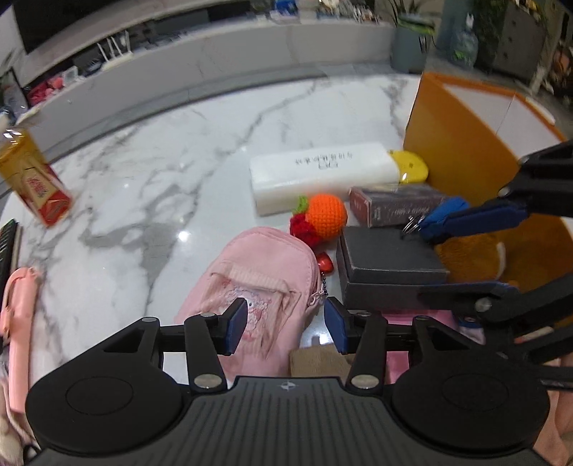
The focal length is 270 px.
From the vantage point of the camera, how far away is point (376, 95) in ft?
1.37

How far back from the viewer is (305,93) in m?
0.41

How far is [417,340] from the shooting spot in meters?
0.08

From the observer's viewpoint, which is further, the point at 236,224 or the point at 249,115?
the point at 249,115

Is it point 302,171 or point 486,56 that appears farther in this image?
point 486,56

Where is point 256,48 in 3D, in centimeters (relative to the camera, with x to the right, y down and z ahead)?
(-19.2, -107.7, 124.9)

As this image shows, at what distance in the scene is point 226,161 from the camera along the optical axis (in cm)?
31.7

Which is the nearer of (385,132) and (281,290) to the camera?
(281,290)

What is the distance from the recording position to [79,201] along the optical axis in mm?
293

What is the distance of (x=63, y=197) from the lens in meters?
0.27

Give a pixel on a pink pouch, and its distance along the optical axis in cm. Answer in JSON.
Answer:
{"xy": [258, 283], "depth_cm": 17.0}

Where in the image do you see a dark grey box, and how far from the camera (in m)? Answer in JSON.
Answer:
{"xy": [390, 265], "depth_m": 0.166}

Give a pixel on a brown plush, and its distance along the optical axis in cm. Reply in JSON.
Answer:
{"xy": [473, 251], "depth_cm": 15.7}

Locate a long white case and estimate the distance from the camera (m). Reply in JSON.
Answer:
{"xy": [322, 176], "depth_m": 0.259}

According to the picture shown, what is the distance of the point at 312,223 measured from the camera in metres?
0.23

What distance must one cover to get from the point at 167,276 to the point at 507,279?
31.0 cm

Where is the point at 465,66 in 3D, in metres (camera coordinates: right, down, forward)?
(1.586, -1.537, 1.652)

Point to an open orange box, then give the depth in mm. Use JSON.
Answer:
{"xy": [455, 151], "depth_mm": 216}

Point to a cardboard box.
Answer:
(319, 358)

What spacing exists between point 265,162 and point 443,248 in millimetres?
189

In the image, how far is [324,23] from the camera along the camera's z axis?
1209 millimetres

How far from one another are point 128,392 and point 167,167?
324 millimetres

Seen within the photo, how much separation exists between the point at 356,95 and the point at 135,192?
1.255 feet
